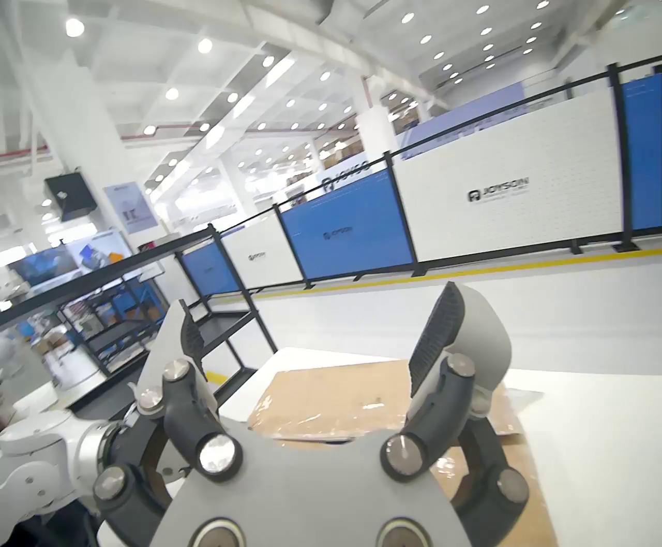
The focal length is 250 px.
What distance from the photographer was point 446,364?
0.074 meters

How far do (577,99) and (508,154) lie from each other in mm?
491

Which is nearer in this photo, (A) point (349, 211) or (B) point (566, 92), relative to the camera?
(B) point (566, 92)

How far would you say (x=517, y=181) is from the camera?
1.717 metres

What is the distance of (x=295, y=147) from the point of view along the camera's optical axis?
6.048 m

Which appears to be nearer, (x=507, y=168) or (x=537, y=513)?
(x=537, y=513)

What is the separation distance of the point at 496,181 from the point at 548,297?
895mm

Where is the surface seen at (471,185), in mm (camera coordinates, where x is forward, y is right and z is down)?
(1897, 1177, -674)

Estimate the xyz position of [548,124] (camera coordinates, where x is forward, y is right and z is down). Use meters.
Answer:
(1.488, 1.497, -0.973)

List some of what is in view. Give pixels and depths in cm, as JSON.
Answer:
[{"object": "box", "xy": [331, 393], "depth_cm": 32.4}, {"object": "bench", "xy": [574, 415], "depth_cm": 33.1}]

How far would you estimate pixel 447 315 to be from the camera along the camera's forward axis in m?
0.087

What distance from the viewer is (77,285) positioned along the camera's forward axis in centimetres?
59.3

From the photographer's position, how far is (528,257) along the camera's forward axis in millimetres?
1940

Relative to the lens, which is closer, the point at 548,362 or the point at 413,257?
the point at 548,362

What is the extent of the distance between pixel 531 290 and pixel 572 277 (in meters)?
0.274

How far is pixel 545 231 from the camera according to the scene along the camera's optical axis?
1747 millimetres

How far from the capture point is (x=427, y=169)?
2012 millimetres

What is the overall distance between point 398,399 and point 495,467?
0.229m
